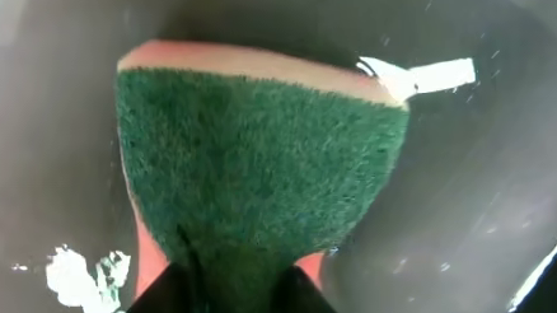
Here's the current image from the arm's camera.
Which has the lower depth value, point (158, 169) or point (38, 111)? point (158, 169)
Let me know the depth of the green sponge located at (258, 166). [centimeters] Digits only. 7.6
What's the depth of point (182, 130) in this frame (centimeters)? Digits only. 7.5
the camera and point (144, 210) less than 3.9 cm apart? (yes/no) no
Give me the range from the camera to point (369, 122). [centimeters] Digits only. 7.9
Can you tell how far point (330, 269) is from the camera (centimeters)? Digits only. 11.3
